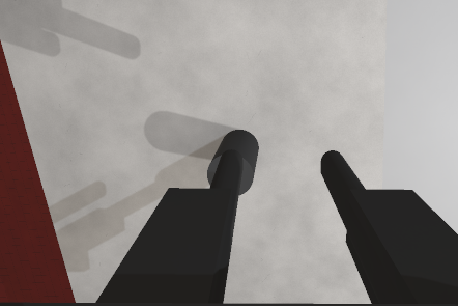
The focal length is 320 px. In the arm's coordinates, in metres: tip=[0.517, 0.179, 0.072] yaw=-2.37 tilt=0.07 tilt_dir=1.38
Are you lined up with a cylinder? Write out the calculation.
Cylinder: pixel (246, 148)
Going straight down, the gripper lands at: (281, 105)
Gap right in the picture ≈ -0.026 m
Gap up in the picture ≈ -0.025 m
Picture right, in the arm's axes = (cos(yaw), sin(yaw)) = (cos(-2.37), sin(-2.37)) = (-0.717, -0.697)
Picture up, in the arm's axes = (-sin(yaw), cos(yaw)) = (0.697, -0.717)
Move = gap right × picture right + gap up × picture up = -0.026 × (-0.717, -0.697) + (-0.025) × (0.697, -0.717) = (0.001, 0.036) m
Target = tip + move = (0.517, 0.179) + (0.001, 0.036) = (0.518, 0.215) m
Distance to move = √(0.001² + 0.036²) = 0.036 m
Lined up (within 0.02 m)? 0.036 ≥ 0.02, so no
